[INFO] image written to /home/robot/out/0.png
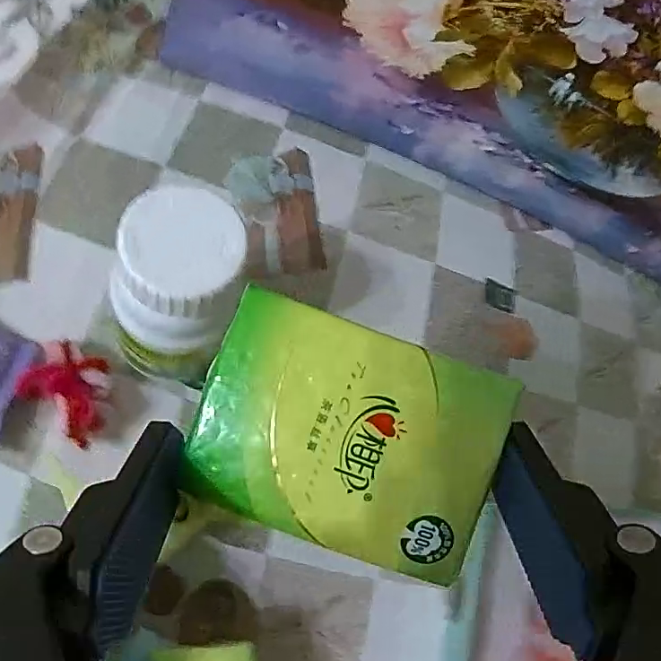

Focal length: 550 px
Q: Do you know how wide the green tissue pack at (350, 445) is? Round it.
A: about 6cm
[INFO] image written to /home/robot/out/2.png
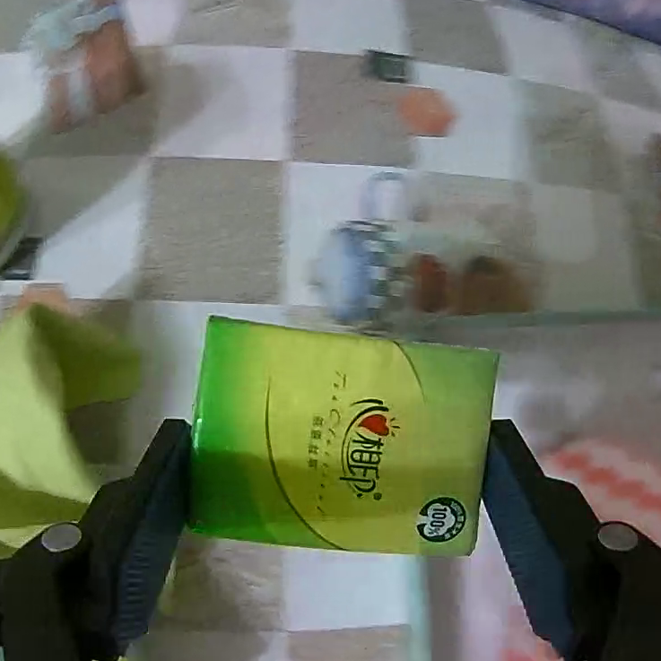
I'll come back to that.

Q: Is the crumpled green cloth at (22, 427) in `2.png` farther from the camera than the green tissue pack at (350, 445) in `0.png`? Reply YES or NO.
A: YES
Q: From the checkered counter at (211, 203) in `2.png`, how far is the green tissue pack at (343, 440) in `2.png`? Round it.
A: about 15cm
